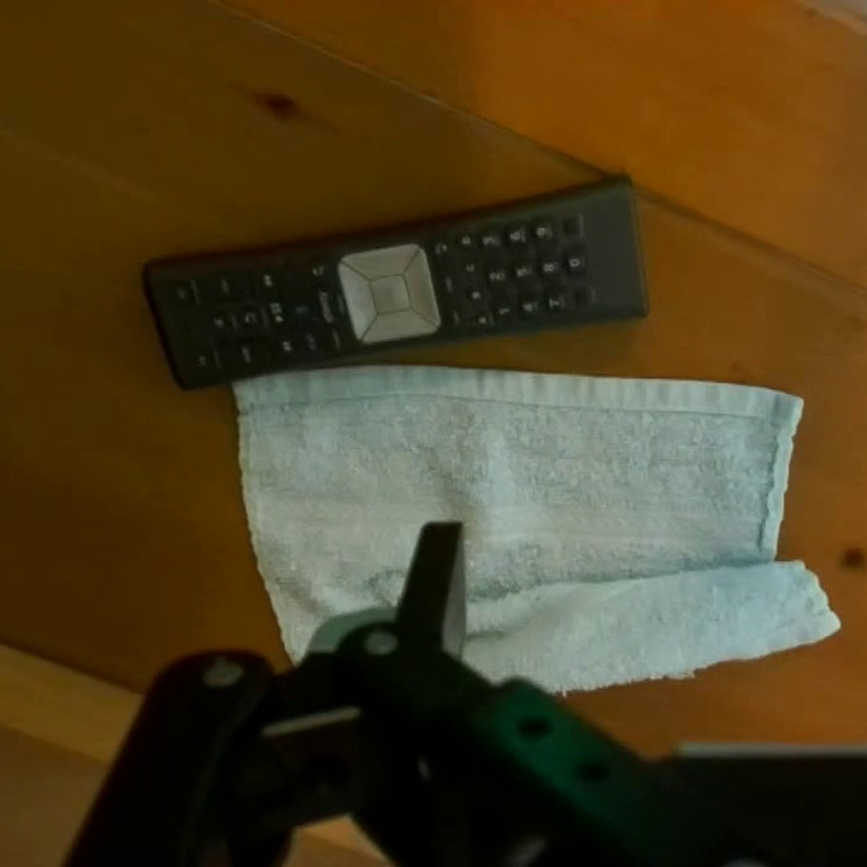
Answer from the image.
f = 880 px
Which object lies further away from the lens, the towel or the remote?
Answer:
The towel
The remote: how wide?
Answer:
46 mm
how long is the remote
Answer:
188 mm
